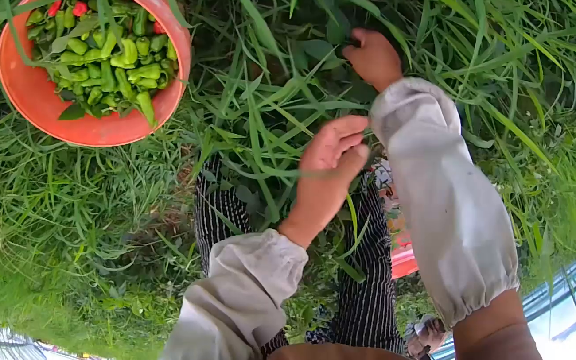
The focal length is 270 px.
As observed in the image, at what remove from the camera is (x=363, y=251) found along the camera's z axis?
0.585 m

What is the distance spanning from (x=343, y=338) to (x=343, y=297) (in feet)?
0.306

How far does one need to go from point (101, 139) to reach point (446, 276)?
539mm

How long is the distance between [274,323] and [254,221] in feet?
0.898

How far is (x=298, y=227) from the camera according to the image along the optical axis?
31.7 centimetres

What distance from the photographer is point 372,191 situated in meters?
0.691

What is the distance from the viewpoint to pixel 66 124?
0.358m

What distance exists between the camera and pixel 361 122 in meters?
0.329

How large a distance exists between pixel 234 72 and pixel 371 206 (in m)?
0.473

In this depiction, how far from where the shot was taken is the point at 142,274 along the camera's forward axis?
3.077ft

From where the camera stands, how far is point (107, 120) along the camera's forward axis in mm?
413

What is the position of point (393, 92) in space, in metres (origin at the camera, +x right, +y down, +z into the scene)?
(0.131, -0.105, 0.302)

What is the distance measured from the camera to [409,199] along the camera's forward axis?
0.995ft

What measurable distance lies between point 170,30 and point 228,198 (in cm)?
33.0

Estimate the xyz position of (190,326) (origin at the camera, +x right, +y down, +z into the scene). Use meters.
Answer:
(-0.118, 0.191, 0.298)

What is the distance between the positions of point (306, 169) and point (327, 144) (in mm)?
37

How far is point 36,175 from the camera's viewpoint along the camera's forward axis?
0.468 metres

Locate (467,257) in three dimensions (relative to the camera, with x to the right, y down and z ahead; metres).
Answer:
(0.169, 0.069, 0.205)
